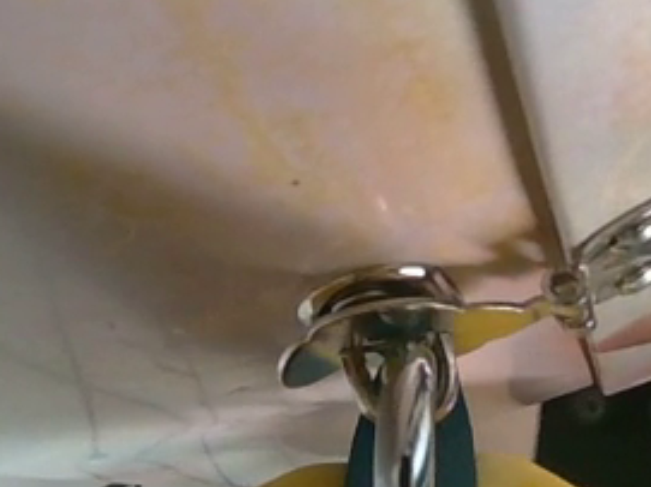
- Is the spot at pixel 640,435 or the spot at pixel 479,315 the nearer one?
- The spot at pixel 479,315.
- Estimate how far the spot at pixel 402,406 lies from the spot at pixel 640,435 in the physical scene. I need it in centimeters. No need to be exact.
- 15 centimetres.
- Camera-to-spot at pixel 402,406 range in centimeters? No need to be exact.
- 8 centimetres.
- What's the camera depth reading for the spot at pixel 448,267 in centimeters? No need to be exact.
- 8 centimetres.
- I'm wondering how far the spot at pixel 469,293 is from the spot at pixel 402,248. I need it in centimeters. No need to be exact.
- 1 centimetre.
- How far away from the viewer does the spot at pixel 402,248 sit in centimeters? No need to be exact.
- 8 centimetres.
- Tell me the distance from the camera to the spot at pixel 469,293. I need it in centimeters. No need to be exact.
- 9 centimetres.
